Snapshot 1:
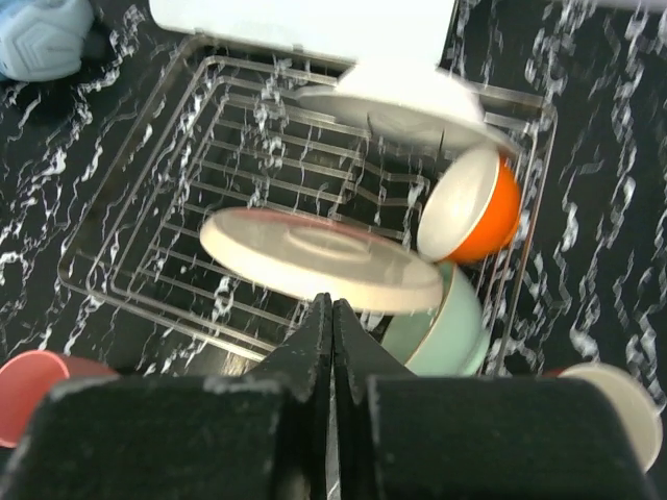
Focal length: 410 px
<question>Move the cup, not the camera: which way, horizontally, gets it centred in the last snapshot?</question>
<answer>right</answer>
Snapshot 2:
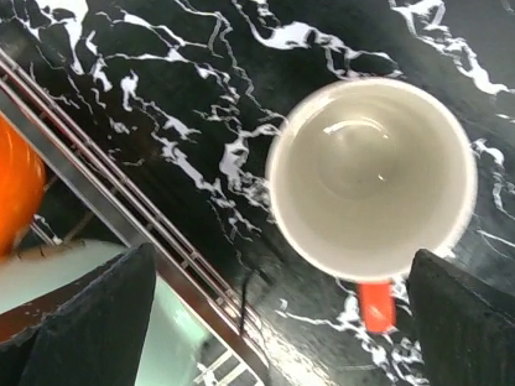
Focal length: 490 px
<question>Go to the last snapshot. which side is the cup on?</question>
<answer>right</answer>
